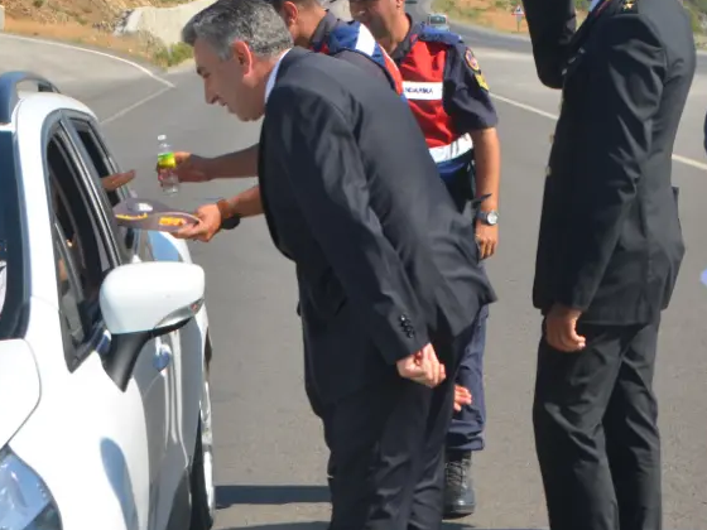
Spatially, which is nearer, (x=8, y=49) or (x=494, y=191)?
(x=494, y=191)

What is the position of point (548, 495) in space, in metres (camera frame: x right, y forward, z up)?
(0.57, 4.11, -0.67)

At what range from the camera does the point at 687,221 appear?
11987 mm

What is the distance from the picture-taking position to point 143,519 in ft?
10.8

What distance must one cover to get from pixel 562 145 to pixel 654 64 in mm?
343

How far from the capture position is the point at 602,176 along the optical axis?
3802 millimetres

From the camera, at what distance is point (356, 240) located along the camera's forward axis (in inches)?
131

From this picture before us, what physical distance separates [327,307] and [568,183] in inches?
33.4

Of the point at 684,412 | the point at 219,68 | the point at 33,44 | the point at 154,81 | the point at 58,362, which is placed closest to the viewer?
the point at 58,362

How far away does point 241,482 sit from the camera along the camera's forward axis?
225 inches

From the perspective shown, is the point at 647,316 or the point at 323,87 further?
the point at 647,316

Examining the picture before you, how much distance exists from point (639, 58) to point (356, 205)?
979 mm

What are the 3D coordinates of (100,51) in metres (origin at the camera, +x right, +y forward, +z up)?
(-7.20, 39.47, 6.08)

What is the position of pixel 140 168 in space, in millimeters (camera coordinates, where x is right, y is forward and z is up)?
(-2294, 15045, 1042)

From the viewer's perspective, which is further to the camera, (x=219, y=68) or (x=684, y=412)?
(x=684, y=412)

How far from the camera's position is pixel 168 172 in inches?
185

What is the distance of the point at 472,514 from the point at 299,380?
211 cm

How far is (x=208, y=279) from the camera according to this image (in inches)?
395

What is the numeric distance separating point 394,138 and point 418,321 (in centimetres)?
46

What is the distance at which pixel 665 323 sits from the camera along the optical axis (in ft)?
27.6

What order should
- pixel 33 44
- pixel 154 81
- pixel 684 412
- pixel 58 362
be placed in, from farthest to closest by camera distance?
pixel 33 44, pixel 154 81, pixel 684 412, pixel 58 362

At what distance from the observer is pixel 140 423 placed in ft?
11.3

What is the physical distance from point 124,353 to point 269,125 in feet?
2.15
